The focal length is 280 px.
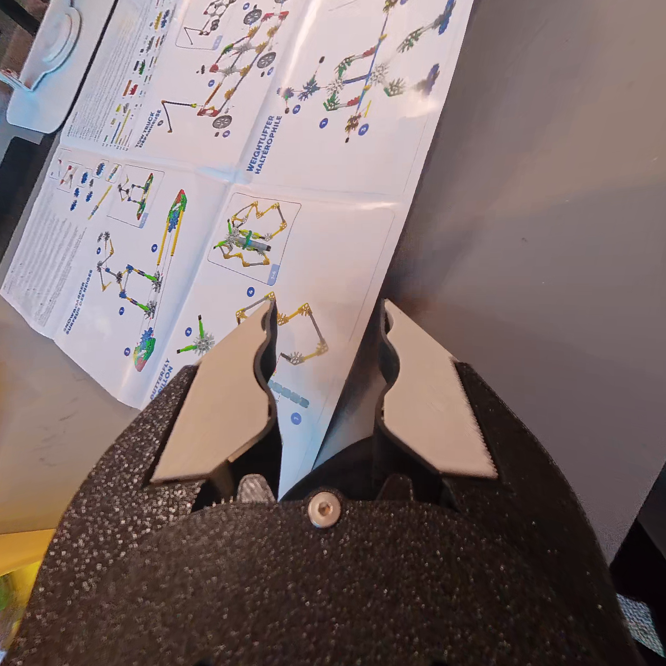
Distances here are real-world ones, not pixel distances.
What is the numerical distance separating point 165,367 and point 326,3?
0.293 meters

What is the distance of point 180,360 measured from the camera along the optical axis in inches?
8.12

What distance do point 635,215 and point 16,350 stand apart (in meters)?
0.501

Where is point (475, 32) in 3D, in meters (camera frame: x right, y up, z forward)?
(0.082, 0.173, 0.160)

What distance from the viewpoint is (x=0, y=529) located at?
260 mm

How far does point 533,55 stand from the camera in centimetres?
14.7

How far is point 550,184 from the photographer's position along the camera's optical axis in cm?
13.6

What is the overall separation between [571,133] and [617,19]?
0.193 feet

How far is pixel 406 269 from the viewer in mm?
156

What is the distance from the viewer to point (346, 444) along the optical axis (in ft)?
0.507

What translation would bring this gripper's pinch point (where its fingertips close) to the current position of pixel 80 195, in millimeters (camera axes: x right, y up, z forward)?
(-262, 128, 137)

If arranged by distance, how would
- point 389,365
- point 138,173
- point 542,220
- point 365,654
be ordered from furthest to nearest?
point 138,173, point 542,220, point 389,365, point 365,654

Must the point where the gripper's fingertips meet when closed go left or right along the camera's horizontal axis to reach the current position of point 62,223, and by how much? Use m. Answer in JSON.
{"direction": "left", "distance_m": 0.286}

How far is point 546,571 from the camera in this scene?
48 mm

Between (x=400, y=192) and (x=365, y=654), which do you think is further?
(x=400, y=192)

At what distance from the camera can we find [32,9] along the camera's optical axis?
191.1cm

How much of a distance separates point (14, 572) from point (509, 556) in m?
0.384

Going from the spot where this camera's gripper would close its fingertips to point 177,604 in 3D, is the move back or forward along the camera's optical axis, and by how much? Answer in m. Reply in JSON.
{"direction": "back", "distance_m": 0.111}

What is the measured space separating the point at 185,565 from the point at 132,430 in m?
0.040

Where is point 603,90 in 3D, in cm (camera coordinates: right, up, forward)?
(12.9, 11.6, 13.3)

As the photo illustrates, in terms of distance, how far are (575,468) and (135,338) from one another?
291mm

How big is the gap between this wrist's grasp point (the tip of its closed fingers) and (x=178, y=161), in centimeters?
20.8

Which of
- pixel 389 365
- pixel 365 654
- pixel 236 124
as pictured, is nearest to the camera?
pixel 365 654

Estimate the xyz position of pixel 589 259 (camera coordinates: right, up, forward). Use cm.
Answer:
(11.6, 3.3, 12.6)

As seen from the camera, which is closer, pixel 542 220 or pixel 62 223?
pixel 542 220

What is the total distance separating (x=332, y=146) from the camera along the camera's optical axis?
0.608 feet

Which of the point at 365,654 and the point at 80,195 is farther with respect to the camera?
the point at 80,195
